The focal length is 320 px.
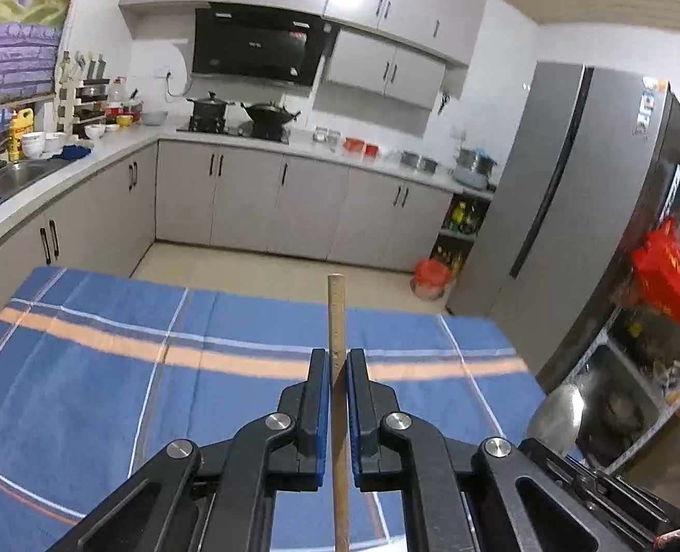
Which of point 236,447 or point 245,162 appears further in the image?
point 245,162

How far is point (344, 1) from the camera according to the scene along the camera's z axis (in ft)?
4.675

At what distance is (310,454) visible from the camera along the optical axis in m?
0.067

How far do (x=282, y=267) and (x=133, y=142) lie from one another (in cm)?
120.5

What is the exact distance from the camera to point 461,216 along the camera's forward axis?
2241 mm

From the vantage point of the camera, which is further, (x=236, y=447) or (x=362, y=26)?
(x=362, y=26)

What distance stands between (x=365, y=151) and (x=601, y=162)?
1.573 metres

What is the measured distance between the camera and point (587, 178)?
1051 millimetres

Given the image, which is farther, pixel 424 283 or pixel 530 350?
pixel 424 283

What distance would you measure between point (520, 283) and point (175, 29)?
9.195 feet

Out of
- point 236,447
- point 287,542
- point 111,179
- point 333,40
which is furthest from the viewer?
point 333,40

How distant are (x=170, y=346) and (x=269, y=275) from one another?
5.337 ft

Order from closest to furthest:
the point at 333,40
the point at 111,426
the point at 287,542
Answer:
the point at 287,542, the point at 111,426, the point at 333,40

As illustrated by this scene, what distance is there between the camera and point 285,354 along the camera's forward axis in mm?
368

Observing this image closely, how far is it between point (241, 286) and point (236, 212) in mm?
486

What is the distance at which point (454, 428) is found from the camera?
1.062 feet

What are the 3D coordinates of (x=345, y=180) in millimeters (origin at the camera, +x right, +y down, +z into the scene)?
(32, -590, 1919)

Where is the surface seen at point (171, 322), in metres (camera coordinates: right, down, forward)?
(-0.208, 0.058, 0.354)

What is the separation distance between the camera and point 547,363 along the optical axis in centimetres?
122.2

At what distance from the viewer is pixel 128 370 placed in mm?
273

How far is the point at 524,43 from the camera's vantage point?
6.397 ft

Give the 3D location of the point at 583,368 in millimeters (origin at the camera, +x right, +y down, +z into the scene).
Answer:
(1254, 475, 1245)

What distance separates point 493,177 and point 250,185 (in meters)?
1.938
